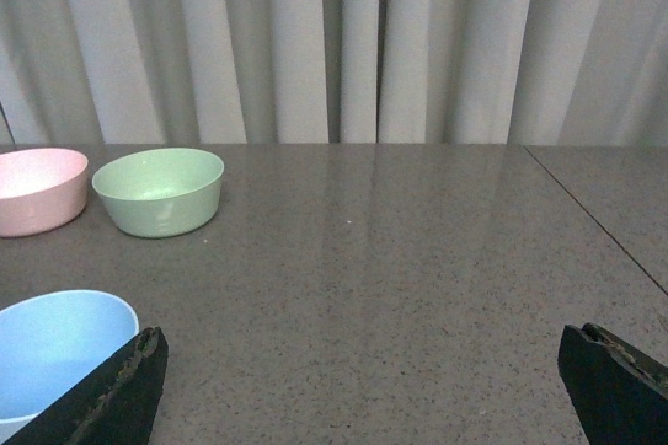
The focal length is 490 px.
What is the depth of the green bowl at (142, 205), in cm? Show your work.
True size ≈ 10.2 cm
Edges: (101, 198), (220, 187)
Size in the image = √((220 − 101)² + (198 − 187)²) = 120 px
Depth = focal length × true size ÷ size in the image = 490 × 10.2 ÷ 120 = 41.6 cm
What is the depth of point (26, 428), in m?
0.069
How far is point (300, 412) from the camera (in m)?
0.276
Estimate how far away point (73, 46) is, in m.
0.613
